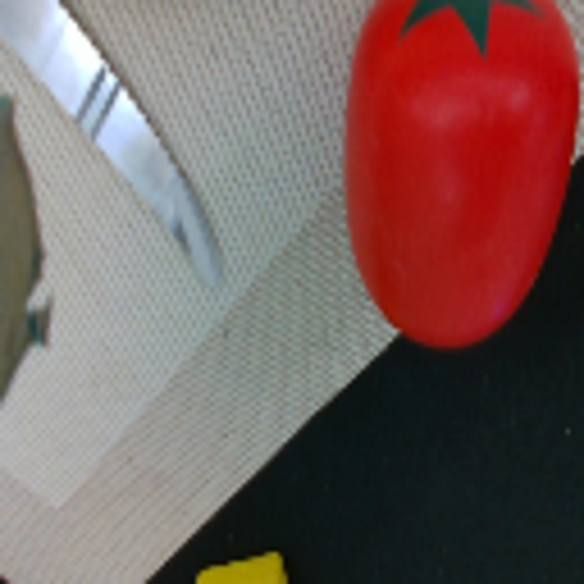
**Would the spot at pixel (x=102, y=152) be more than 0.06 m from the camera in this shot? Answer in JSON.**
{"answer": true}

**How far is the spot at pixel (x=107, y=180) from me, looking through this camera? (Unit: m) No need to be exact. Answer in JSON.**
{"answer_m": 0.14}

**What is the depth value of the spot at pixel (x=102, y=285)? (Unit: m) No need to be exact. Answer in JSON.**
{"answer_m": 0.15}

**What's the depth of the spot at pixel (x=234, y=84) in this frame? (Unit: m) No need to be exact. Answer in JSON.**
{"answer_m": 0.13}

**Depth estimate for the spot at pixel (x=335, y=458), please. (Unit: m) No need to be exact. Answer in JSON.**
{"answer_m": 0.18}

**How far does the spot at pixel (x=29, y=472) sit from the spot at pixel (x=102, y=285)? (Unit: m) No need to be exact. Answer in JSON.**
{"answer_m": 0.06}

